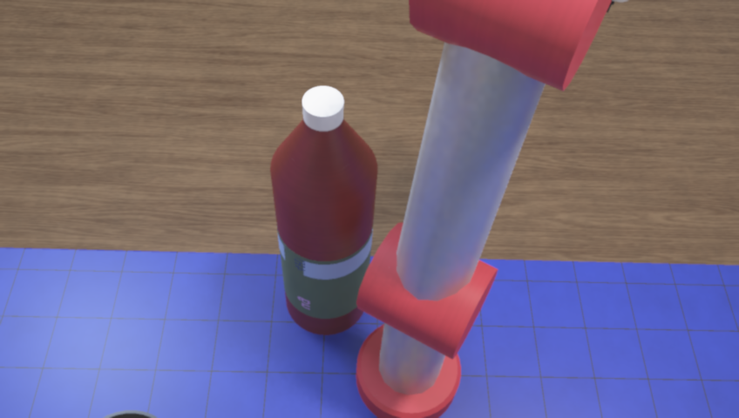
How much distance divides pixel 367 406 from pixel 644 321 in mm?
319

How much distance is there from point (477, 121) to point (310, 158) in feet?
0.579

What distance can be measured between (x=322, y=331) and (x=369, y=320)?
54 millimetres

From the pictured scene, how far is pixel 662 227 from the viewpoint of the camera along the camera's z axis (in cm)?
183.7

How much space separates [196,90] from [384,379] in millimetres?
1547

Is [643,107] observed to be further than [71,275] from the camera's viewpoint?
Yes

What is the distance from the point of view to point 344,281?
0.654 metres

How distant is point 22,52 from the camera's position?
2.096 meters

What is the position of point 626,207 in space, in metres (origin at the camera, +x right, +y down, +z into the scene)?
(0.682, -0.003, 1.868)

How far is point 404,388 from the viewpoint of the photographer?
663 mm

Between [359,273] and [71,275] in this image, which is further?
[71,275]

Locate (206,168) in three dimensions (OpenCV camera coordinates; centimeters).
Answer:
(-43.5, -10.9, 188.2)

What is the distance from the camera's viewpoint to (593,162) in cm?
195.2

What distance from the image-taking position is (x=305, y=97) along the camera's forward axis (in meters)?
0.512

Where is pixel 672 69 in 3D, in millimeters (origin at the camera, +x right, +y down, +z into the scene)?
(938, -433, 2176)

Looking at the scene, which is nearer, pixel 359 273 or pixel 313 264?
pixel 313 264

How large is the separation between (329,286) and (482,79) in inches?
13.11

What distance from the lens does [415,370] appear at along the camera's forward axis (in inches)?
24.45

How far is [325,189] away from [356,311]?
8.82 inches

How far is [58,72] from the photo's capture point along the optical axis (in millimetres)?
2056

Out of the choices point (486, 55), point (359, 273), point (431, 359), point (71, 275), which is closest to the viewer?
point (486, 55)

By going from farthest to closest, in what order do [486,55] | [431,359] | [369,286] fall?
1. [431,359]
2. [369,286]
3. [486,55]

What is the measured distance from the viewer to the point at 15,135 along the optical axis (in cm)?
191.8
